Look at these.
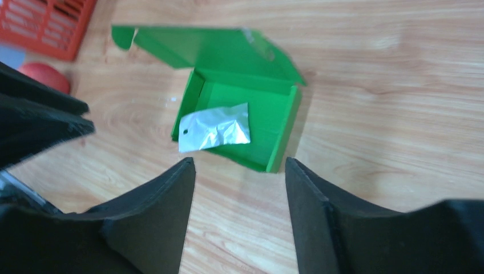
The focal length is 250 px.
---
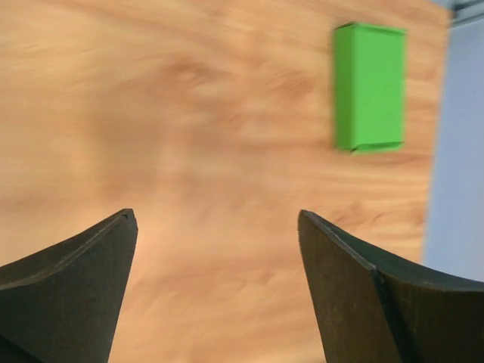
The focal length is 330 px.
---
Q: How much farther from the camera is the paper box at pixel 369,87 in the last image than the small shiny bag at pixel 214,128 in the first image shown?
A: 3.5 inches
